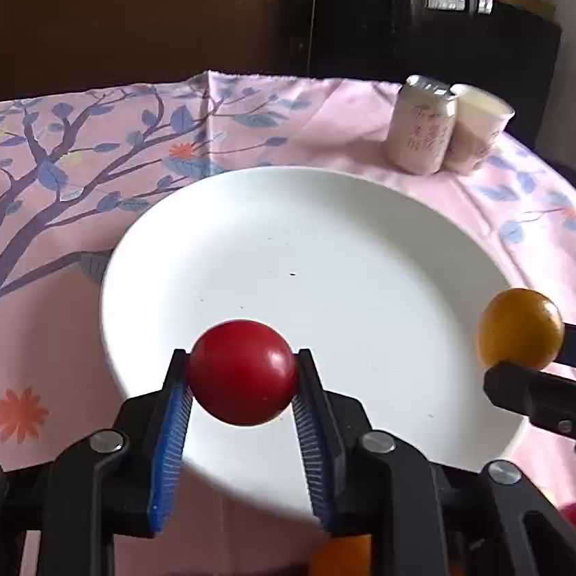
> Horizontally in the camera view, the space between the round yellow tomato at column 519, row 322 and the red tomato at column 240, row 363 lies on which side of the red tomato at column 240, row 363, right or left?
Right.
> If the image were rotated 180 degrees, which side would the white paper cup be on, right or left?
Left.
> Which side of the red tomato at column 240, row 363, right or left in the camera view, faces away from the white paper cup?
Left.
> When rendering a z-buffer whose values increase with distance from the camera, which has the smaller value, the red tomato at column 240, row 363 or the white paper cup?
The red tomato.
